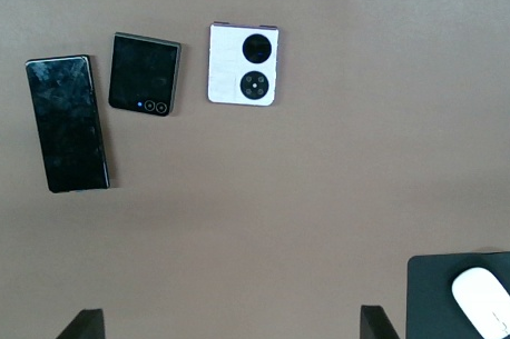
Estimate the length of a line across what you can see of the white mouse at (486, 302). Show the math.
Real size ≈ 5.7 cm
Opposite edges: (467, 317), (505, 289)
Size in pixels = √((505 − 467)² + (317 − 289)²) = 47 px
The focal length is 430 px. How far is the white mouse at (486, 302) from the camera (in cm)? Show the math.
Distance from the camera = focal length × real size / size in pixels = 430 × 5.7 / 47 = 52.1 cm
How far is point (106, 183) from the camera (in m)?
0.508
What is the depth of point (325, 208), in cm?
52.6
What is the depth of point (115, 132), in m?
0.507
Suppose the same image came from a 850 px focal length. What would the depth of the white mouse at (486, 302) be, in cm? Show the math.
Distance from the camera = focal length × real size / size in pixels = 850 × 5.7 / 47 = 103.1 cm
